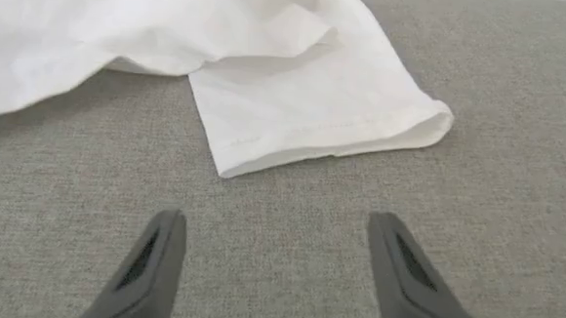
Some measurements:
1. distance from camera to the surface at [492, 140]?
The surface at [492, 140] sits about 21.9 cm away.
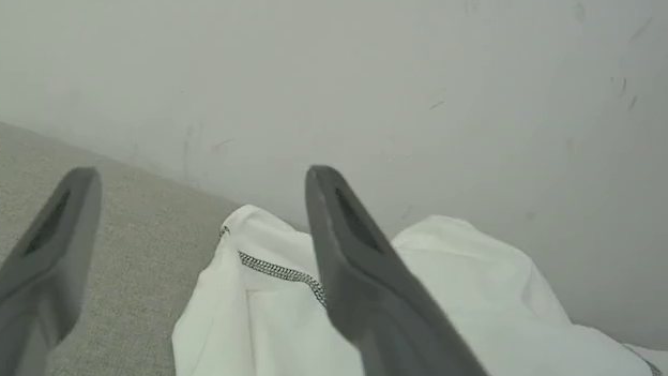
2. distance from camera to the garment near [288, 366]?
The garment near [288, 366] sits about 29.7 cm away.
